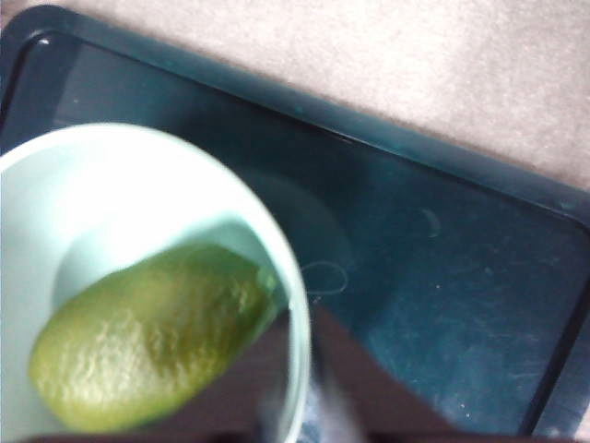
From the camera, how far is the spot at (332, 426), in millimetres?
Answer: 98 mm
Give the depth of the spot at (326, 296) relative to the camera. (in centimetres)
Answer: 15.8 cm
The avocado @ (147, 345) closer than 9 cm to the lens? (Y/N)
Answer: N
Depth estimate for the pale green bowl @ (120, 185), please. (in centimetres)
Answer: 14.1 cm
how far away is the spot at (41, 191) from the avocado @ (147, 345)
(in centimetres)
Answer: 6.3 cm
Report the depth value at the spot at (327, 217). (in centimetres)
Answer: 15.7 cm
